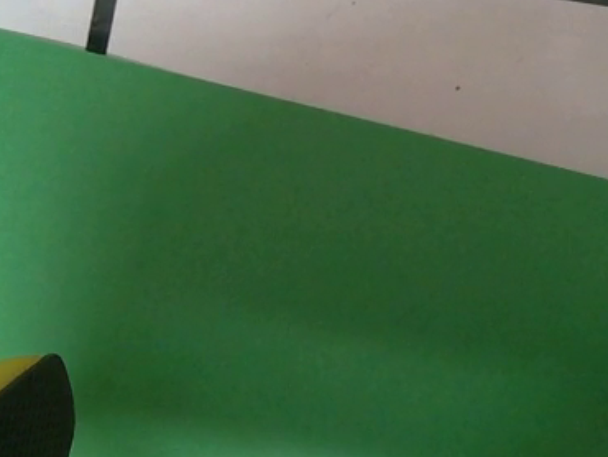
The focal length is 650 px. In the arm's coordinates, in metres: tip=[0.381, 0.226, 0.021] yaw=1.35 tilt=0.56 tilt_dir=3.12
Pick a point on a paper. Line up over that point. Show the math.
Paper: at (285, 290)
Spot straight below the gripper: (370, 372)
Error right in the image: about -0.013 m
Error up in the image: about 0.012 m
Image right, in the arm's axes = (cos(yaw), sin(yaw)) = (cos(1.35), sin(1.35)) = (0.219, 0.976)
Image up, in the arm's axes = (-sin(yaw), cos(yaw)) = (-0.976, 0.219)
Move = error right * image right + error up * image up = -0.013 * (0.219, 0.976) + 0.012 * (-0.976, 0.219) = (-0.015, -0.010) m
Target = tip + move = (0.381, 0.226) + (-0.015, -0.010) = (0.366, 0.216) m
Distance to move = sqrt((-0.015)^2 + (-0.010)^2) = 0.018 m
Lined up already (within 0.02 m)? 0.018 < 0.02, so yes
